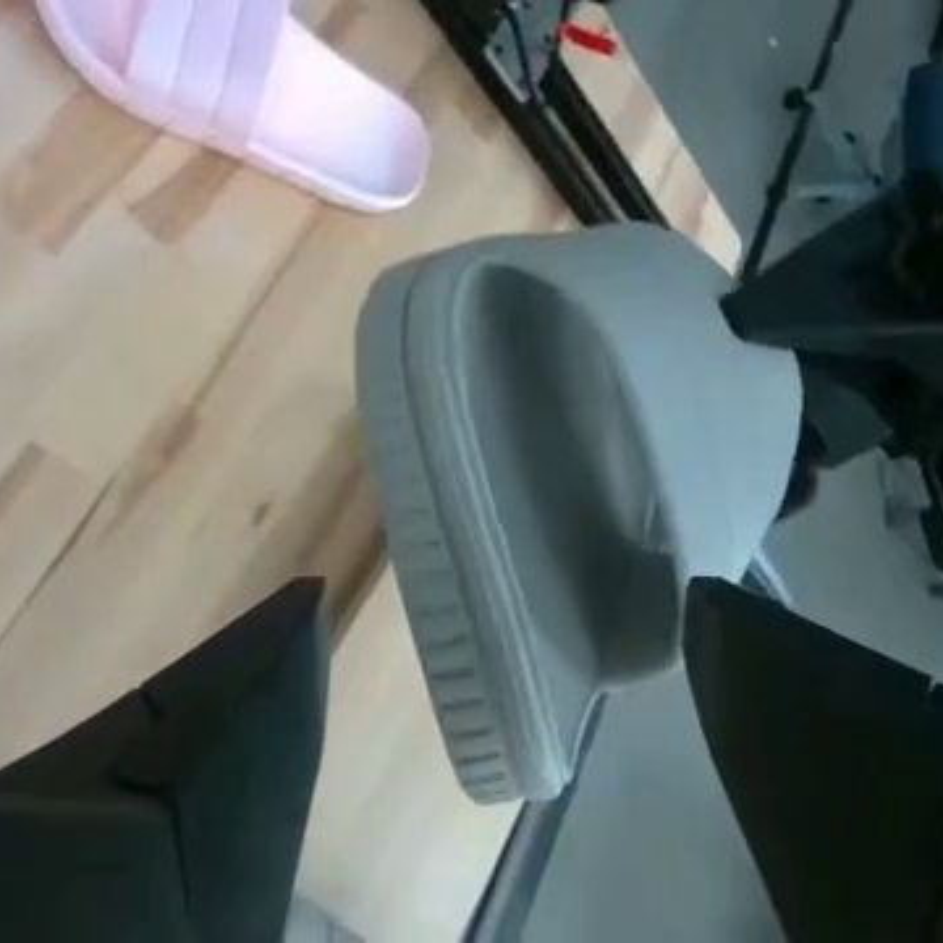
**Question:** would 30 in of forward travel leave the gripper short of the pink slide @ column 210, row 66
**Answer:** Nope.

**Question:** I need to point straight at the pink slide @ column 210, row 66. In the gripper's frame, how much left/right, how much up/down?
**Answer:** Left by 5.2 in and up by 3.6 in.

